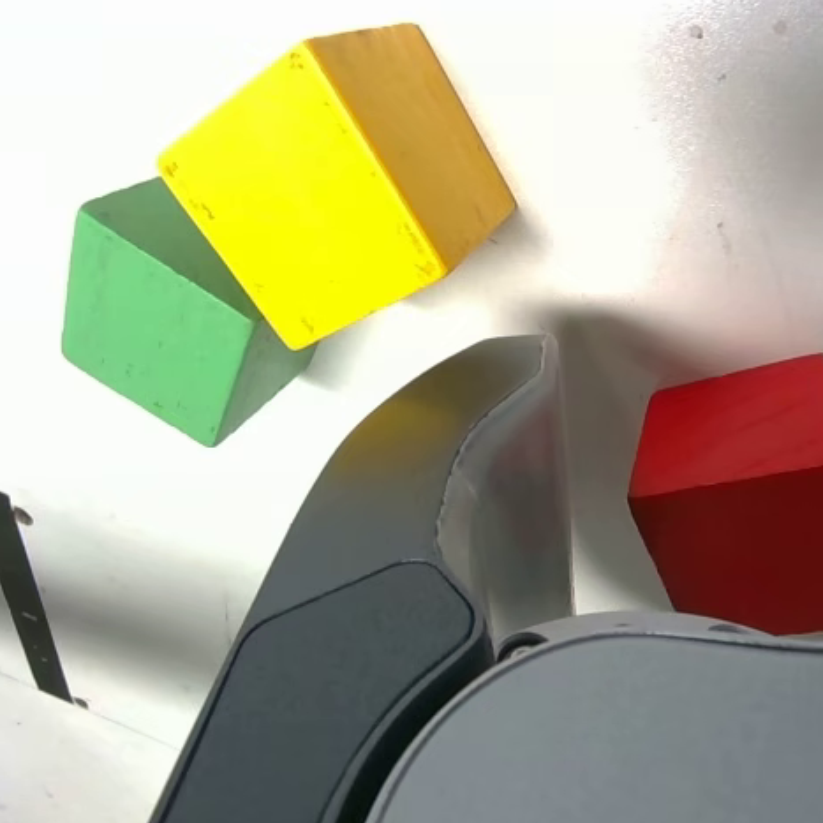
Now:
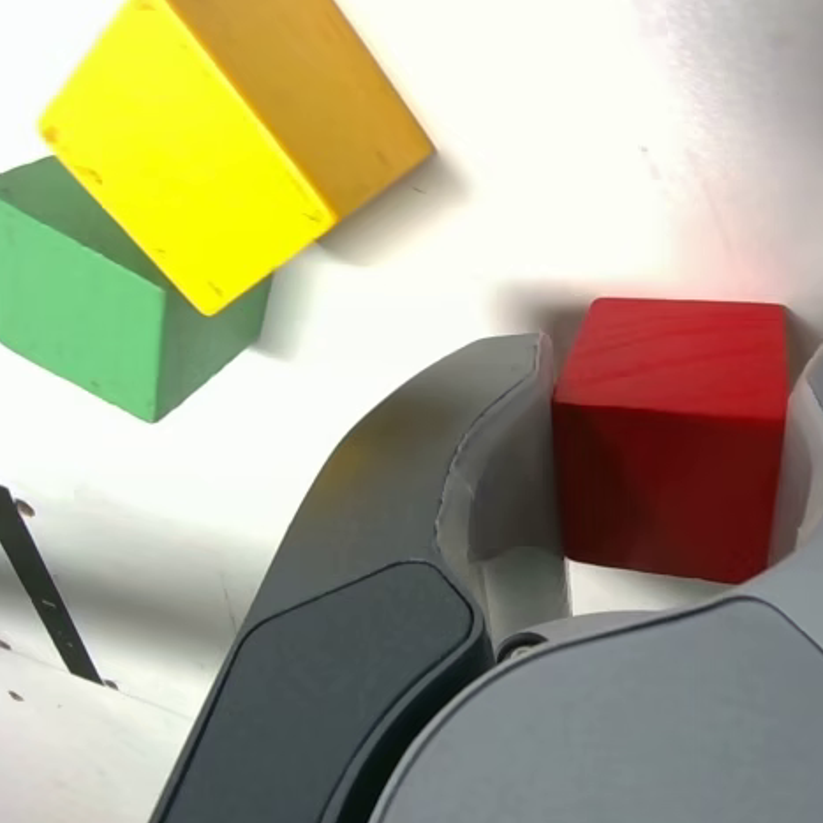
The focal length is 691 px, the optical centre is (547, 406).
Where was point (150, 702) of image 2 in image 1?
[121, 723]
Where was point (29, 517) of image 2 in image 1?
[25, 526]
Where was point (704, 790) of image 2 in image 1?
out of view
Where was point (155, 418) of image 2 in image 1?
[214, 443]
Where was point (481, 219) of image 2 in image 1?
[553, 274]
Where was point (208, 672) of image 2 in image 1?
[194, 692]
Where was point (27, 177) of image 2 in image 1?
[126, 204]
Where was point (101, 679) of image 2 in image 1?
[71, 697]
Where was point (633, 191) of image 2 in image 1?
[704, 261]
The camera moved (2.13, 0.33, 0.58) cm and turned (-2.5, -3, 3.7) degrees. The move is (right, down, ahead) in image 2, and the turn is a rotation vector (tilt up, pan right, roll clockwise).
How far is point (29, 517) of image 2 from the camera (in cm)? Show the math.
In image 1: (25, 526)
Lens distortion: too large to triangulate
Depth ~ 27.3 cm
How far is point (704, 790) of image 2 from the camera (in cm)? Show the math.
In image 1: out of view, so can't triangulate
Depth ~ 5.1 cm
